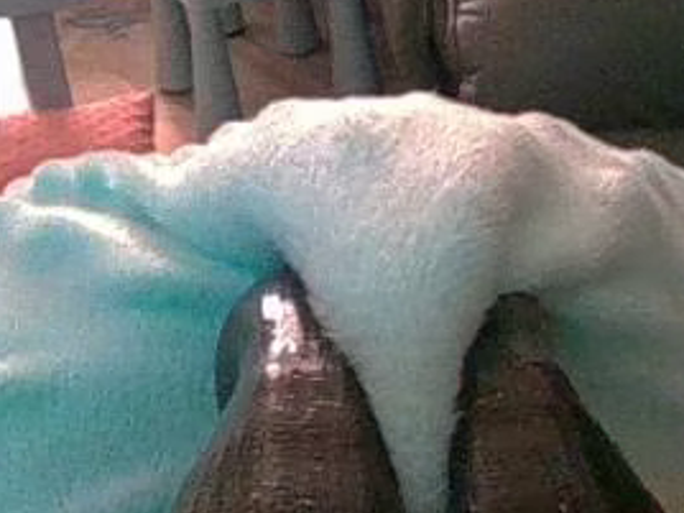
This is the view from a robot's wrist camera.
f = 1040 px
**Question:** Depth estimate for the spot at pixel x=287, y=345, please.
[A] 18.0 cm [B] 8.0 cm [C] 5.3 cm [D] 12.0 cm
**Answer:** B

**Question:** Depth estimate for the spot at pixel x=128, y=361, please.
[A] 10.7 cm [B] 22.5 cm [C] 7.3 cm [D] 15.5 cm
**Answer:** A

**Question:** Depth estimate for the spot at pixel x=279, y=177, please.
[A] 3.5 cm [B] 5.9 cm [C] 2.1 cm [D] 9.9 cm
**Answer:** D

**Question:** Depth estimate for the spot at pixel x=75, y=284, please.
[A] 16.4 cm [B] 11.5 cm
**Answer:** B

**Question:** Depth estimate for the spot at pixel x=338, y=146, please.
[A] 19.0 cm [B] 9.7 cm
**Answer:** B

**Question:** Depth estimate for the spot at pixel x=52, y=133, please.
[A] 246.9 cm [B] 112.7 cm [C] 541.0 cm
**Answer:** B

